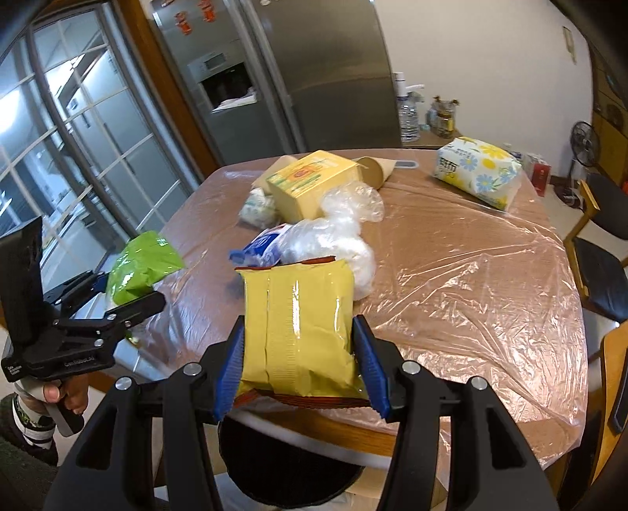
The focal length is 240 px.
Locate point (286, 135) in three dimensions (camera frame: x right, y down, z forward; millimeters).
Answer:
(-70, -560, 942)

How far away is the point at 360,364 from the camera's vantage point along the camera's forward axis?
0.09 m

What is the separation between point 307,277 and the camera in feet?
0.36

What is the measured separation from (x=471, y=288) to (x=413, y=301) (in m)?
0.06

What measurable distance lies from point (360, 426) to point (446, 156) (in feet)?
1.09

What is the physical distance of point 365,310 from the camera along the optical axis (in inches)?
8.37

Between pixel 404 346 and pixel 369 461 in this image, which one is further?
pixel 404 346

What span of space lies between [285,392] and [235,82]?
44.95 inches

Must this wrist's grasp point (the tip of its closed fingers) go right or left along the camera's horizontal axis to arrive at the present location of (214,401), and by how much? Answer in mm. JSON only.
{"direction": "left", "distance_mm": 28}

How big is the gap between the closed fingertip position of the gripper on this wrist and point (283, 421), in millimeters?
98

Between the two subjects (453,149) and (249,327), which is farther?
(453,149)

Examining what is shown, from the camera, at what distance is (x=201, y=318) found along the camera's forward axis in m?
0.26

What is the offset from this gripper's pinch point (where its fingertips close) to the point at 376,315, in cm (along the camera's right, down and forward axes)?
(6.5, 0.8, 7.7)

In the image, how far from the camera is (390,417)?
6.1 cm

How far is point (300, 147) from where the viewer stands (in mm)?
983

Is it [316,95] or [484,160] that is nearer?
[484,160]

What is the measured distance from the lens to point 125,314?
13.8 cm

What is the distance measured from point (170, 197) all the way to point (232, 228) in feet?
3.10

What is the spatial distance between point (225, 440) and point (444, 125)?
1.70 metres

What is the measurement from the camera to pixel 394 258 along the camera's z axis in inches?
9.43

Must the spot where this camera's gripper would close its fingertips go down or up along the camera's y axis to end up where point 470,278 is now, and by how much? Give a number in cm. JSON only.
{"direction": "up", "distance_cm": 2.3}

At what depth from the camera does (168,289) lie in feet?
1.03

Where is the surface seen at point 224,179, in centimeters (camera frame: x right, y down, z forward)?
(-17.6, -19.4, 50.2)

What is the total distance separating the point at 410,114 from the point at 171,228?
1.34 metres

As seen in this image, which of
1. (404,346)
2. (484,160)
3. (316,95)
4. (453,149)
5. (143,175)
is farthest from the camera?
(143,175)

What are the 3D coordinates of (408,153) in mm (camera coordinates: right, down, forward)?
(188, -197, 367)

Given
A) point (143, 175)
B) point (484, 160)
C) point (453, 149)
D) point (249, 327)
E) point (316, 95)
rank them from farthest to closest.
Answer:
point (143, 175) > point (316, 95) > point (453, 149) > point (484, 160) > point (249, 327)
